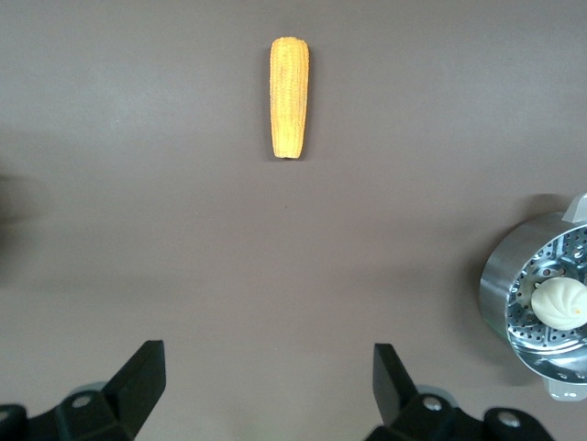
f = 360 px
Determine whether the point at 408,388 or the white bun at 559,301 is closer to the camera.
point at 408,388
Estimate depth: the point at 191,54. Use millimetres. Roughly is fine. Digits only.
493
The point at 444,405 — depth? Use millimetres. Roughly is fine. Digits only.
103
Depth to the point at 453,86, please. Use millimetres. Roughly is fine. Digits only.
499
How much distance separates the camera from the point at 197,230? Use millimetres. Roughly is fine. Digits only.
547
Tell me the distance between the camera and the point at 221,214. Use millimetres. Roughly is fine. Digits only.
542
